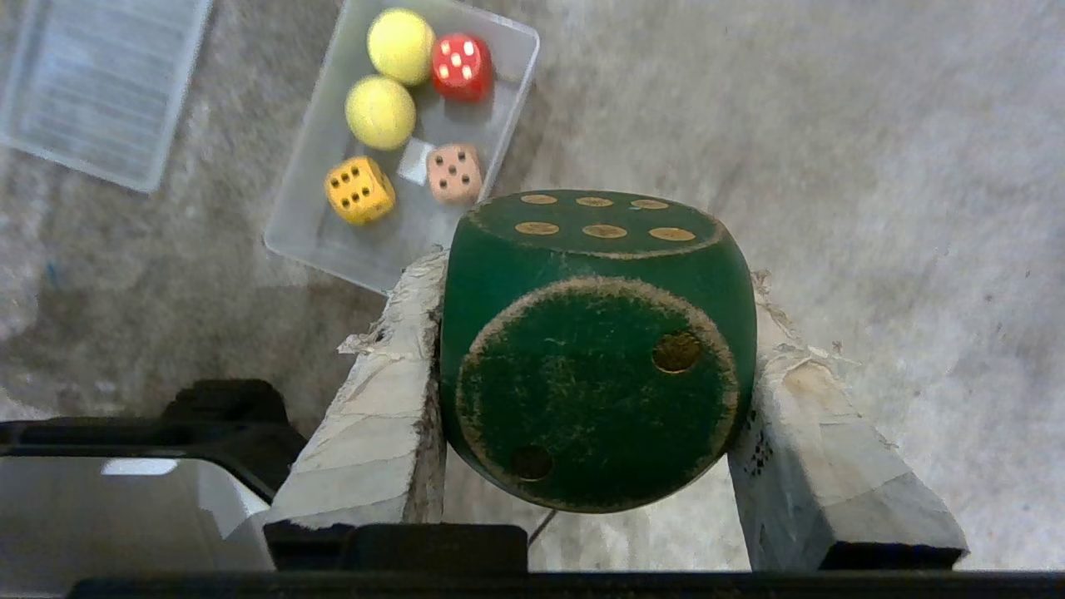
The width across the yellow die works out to 0.06 m.
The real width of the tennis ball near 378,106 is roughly 0.07 m.
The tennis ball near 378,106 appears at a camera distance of 0.50 m.
